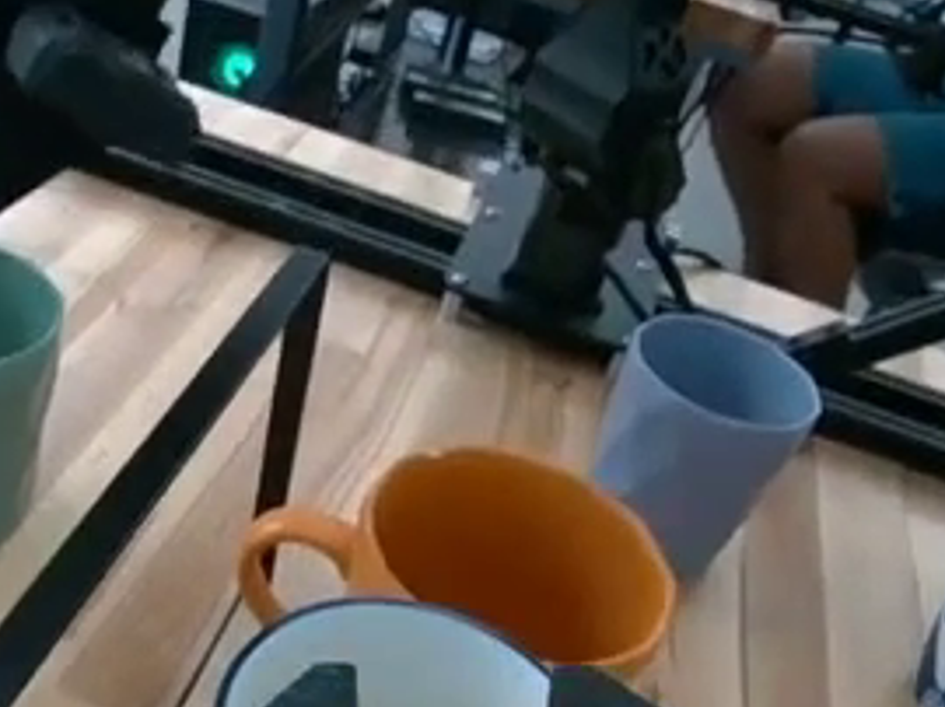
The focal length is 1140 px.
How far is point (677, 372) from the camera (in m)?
0.54
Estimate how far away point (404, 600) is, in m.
0.27
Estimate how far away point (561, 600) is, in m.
0.35
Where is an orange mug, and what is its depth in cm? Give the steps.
Pixel: (491, 540)
Endpoints: (260, 518), (672, 579)
Size in the image = sqrt((672 - 260)^2 + (579 - 518)^2) = 416 px
True size: about 11.6 cm
Distance from the camera = focal length * true size / size in the image = 1140 * 11.6 / 416 = 31.8 cm
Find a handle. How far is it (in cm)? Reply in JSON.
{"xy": [292, 526], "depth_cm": 31.6}
